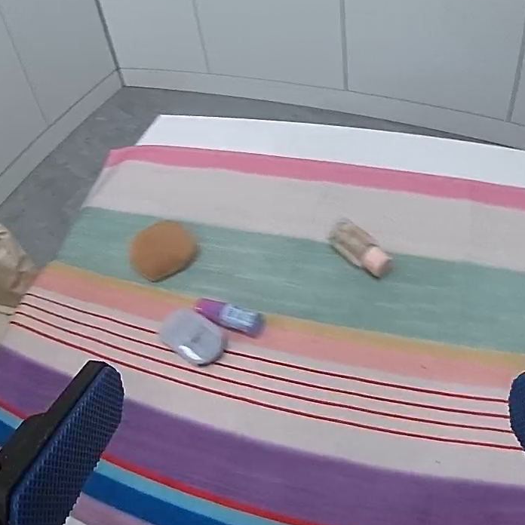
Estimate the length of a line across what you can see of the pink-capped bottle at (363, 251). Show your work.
Real size ≈ 6.4 cm
Edges: (332, 228), (388, 270)
Size in pixels = √((388 − 332)² + (270 − 228)²) = 70 px
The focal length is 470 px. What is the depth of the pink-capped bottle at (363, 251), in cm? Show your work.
Distance = focal length × real size / size in pixels = 470 × 6.4 / 70 = 43.0 cm
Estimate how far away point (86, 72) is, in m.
1.430
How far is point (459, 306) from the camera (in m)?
0.377
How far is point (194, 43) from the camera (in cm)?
136.5
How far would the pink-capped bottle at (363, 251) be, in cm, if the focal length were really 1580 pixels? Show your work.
Distance = focal length × real size / size in pixels = 1580 × 6.4 / 70 = 144.5 cm
